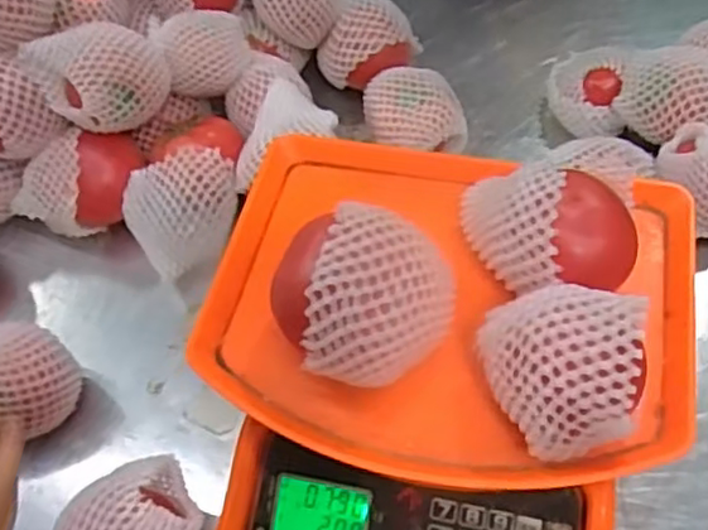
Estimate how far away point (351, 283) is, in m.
0.397
